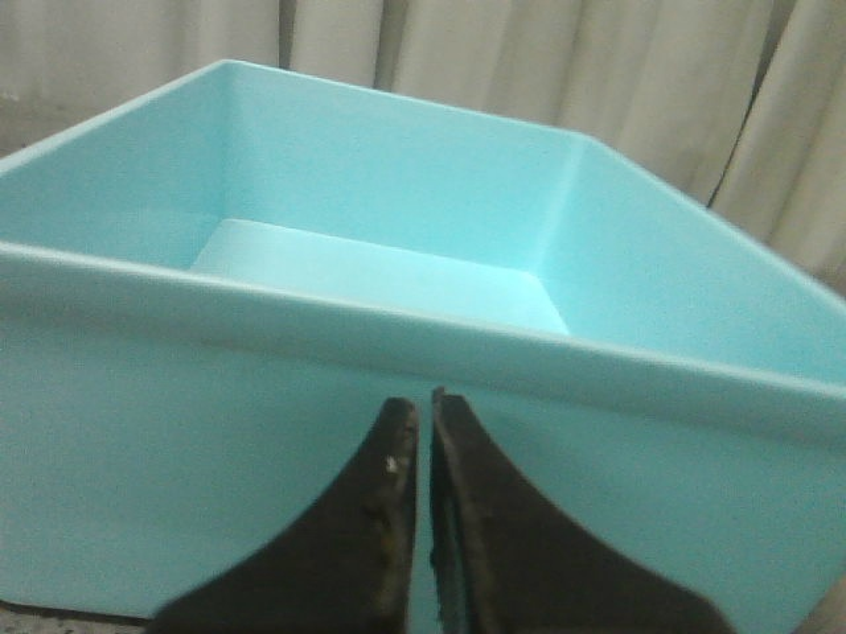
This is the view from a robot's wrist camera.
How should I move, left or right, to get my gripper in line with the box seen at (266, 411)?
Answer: From what I can see, left.
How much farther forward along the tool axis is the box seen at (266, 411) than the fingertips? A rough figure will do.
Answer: Approximately 1 inch.
